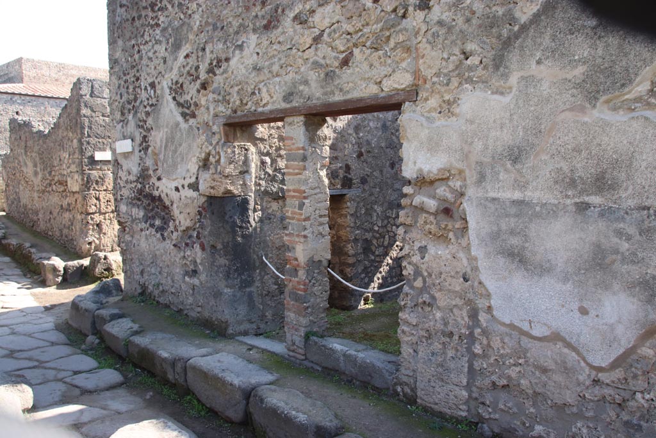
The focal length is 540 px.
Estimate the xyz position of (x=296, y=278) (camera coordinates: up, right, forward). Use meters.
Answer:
(-0.46, -0.25, 4.15)

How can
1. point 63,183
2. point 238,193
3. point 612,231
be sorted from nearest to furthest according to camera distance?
point 612,231, point 238,193, point 63,183

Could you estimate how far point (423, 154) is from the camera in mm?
3131

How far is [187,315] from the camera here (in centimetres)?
543

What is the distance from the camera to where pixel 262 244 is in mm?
4973

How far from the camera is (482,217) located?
291 cm

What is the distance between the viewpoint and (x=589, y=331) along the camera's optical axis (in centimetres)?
255

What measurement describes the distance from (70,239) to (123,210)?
12.7 feet

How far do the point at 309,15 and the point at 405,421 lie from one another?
109 inches

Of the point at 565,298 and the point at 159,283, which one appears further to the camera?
the point at 159,283

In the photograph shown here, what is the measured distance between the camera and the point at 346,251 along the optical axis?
6.39 metres

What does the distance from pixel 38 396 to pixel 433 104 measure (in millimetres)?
3778

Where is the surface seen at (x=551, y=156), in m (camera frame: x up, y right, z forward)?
(0.30, 1.09, 2.62)

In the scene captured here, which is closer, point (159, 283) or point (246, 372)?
point (246, 372)

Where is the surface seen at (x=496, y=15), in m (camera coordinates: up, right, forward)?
(1.05, 0.87, 2.75)

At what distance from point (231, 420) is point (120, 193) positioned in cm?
354

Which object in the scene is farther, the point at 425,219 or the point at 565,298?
the point at 425,219

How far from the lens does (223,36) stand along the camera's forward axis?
4578 millimetres

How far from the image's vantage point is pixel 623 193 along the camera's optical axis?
7.84 ft

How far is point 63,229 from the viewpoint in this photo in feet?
32.3

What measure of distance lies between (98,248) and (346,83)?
6.91 m

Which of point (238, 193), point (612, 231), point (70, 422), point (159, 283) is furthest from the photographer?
point (159, 283)

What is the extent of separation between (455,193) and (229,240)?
8.06 ft
